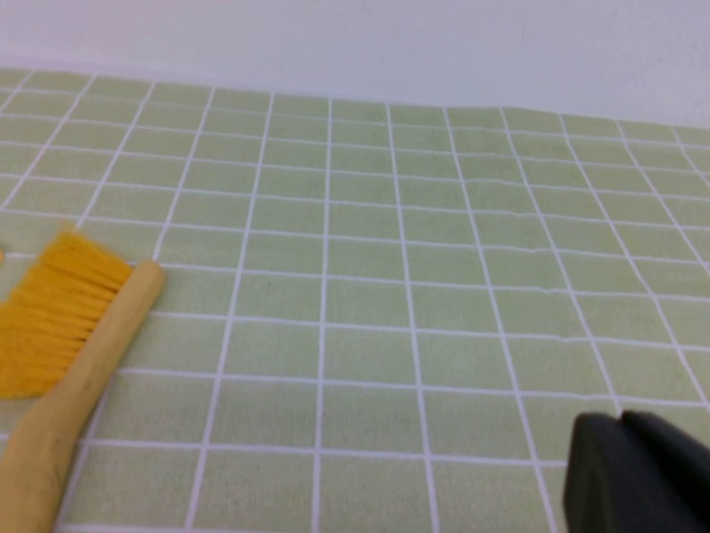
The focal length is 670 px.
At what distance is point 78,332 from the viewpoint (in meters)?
0.317

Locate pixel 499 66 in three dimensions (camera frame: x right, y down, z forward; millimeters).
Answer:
(122, -178, 562)

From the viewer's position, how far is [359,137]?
0.524m

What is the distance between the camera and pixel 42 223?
1.309ft

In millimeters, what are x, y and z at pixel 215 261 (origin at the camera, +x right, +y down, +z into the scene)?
(-80, -11, 391)

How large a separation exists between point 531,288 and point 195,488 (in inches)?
8.99

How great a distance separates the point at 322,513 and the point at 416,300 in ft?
0.474

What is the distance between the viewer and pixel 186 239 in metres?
0.404

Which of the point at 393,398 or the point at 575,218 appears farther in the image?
the point at 575,218

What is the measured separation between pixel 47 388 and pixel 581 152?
42.8 cm

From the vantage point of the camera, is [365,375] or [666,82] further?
[666,82]

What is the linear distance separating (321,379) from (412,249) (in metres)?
0.124

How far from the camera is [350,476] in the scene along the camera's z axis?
29.3 centimetres

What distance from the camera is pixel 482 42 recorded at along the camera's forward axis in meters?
0.548

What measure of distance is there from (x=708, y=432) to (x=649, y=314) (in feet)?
0.274

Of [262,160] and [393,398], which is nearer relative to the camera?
[393,398]

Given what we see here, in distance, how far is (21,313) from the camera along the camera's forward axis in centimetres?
31.9

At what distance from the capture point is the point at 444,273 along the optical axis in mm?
406

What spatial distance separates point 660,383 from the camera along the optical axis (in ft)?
1.173

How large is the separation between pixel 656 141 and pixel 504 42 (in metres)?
0.154

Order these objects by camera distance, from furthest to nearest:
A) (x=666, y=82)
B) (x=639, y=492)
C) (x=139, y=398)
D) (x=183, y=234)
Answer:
(x=666, y=82) → (x=183, y=234) → (x=139, y=398) → (x=639, y=492)

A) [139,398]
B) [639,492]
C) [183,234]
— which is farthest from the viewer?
[183,234]

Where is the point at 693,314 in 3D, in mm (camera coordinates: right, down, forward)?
(203, 20, 404)
